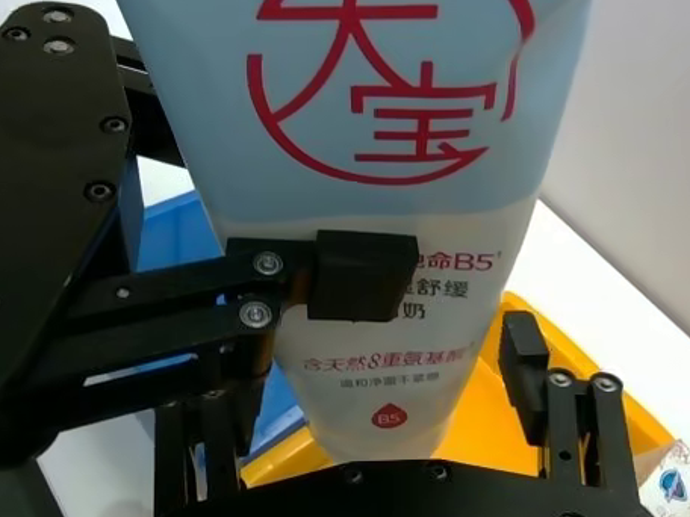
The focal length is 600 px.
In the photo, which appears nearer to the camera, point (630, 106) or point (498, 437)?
point (498, 437)

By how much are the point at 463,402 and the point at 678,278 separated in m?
0.26

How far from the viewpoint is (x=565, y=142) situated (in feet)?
1.88

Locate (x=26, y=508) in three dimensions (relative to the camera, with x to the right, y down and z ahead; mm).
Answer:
(-484, 381, 895)

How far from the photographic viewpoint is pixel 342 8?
3.15 inches

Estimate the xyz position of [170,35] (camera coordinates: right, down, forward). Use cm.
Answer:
(-2.5, -3.2, 8.6)

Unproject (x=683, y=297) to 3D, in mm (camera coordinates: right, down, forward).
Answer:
(308, 35, 530)

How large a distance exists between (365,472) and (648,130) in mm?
486

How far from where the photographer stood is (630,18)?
0.48 meters

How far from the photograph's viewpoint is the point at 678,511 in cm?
30.1

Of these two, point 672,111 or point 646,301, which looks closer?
point 672,111

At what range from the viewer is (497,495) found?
106 millimetres

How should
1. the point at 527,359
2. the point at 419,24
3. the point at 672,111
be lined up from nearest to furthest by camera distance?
the point at 419,24, the point at 527,359, the point at 672,111

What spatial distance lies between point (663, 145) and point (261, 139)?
497mm

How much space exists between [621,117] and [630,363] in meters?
0.21

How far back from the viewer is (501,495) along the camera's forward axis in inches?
4.17

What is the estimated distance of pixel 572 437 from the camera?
139mm

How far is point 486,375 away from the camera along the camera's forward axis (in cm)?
43.9

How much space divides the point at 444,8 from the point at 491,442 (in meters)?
0.38

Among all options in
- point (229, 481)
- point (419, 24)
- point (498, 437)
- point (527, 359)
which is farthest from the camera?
point (498, 437)

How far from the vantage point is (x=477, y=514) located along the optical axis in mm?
103

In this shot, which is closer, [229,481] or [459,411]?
[229,481]

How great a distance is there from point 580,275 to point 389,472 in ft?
1.54
